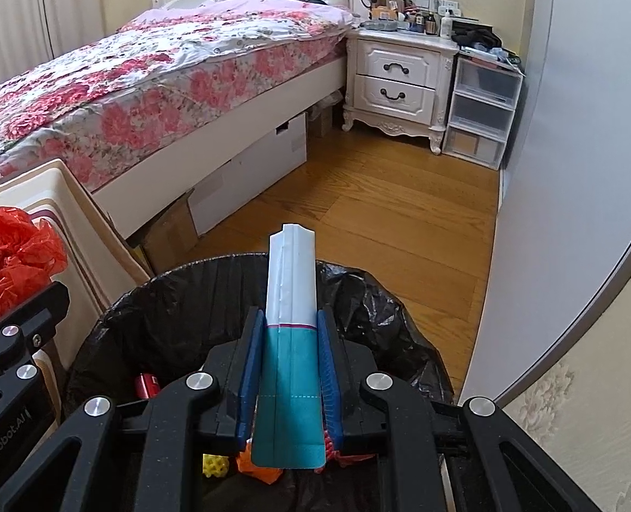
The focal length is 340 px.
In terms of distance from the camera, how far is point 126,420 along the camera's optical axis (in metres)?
0.066

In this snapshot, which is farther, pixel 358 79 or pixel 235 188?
pixel 358 79

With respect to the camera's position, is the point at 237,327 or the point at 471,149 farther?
the point at 471,149

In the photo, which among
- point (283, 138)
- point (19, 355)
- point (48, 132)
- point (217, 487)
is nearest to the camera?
point (19, 355)

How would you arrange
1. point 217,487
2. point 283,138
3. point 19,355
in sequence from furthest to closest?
1. point 283,138
2. point 217,487
3. point 19,355

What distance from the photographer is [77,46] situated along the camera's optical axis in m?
1.951

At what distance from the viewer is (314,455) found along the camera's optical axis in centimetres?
8.8

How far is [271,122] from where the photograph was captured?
3.807 ft

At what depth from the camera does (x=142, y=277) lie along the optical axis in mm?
444

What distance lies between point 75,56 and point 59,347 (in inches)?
66.52

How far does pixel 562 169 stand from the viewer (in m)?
0.502

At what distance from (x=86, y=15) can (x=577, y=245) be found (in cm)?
349.9

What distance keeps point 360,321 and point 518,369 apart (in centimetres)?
35.1

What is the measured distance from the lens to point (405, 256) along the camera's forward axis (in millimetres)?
1085

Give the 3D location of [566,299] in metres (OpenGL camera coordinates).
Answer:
(0.333, -0.063, -0.351)

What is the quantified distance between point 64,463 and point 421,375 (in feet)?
0.684

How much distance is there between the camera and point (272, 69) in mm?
1022

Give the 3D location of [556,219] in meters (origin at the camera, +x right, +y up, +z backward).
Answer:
(0.435, 0.058, -0.488)

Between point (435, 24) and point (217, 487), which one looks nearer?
point (217, 487)

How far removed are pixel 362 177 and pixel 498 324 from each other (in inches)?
35.68

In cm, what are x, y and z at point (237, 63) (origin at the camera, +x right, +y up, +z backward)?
(-22.7, 57.6, -87.1)

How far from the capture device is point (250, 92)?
982 millimetres

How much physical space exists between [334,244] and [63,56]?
5.996 feet
